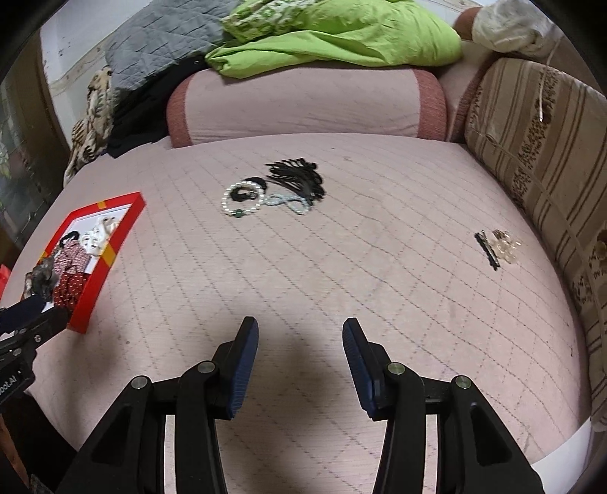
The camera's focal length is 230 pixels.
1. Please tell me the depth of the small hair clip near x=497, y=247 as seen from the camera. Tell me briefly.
Estimated at 244 mm.
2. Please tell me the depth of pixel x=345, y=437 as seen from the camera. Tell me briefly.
Estimated at 145 mm.
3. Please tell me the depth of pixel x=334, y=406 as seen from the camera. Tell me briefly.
Estimated at 163 mm.
